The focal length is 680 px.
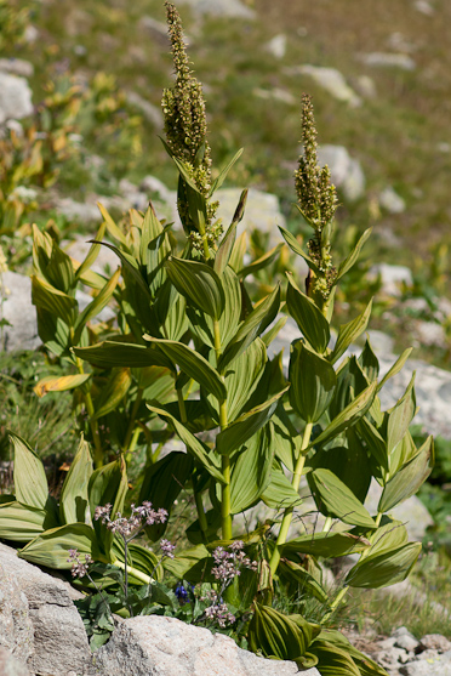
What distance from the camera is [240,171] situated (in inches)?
398

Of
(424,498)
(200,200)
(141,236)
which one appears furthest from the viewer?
(424,498)

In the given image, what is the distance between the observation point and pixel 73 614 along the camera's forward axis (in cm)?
252

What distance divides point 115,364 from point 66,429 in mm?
1104

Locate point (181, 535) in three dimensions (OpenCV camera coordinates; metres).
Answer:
(-0.22, 1.00, 3.49)

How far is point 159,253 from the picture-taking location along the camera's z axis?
114 inches

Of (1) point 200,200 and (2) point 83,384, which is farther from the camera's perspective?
(2) point 83,384

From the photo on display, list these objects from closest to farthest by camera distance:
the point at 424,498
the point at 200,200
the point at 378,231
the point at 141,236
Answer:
the point at 200,200 → the point at 141,236 → the point at 424,498 → the point at 378,231

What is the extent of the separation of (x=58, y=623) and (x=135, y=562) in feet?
1.24

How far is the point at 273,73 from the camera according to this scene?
545 inches

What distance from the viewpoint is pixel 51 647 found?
2.52 m

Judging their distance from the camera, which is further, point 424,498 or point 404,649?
point 424,498

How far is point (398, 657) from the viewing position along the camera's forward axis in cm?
351

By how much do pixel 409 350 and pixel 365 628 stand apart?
72.0 inches

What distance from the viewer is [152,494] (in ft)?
9.79

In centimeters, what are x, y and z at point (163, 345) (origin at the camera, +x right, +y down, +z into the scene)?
(-23, 3, 251)

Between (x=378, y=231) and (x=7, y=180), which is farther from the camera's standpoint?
(x=378, y=231)

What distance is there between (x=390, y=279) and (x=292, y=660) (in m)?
7.77

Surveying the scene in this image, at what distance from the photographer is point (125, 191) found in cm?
839

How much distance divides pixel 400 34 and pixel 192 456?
23855mm

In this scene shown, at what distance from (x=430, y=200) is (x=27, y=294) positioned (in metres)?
10.2

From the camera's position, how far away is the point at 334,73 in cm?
1540

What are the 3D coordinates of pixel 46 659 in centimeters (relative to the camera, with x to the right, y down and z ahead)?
(-65, 117, 253)
